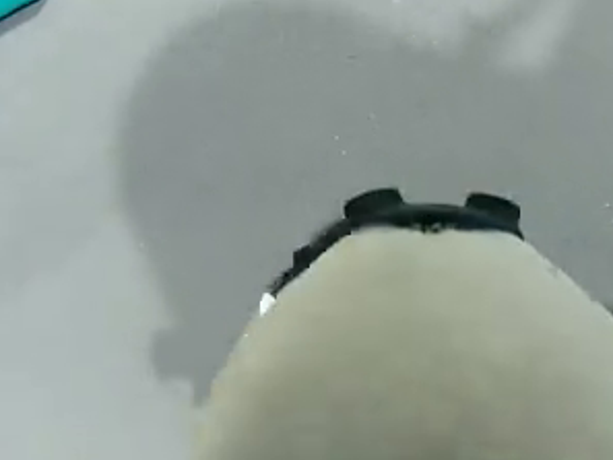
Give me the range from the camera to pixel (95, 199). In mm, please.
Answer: 155 millimeters.
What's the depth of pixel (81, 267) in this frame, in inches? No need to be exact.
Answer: 6 inches.
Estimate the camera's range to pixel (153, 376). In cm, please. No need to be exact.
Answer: 14 centimeters.
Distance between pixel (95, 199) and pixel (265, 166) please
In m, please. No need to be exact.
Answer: 0.07 meters.
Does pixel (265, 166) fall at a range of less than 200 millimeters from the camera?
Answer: Yes.
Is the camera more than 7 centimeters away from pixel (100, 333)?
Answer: Yes.
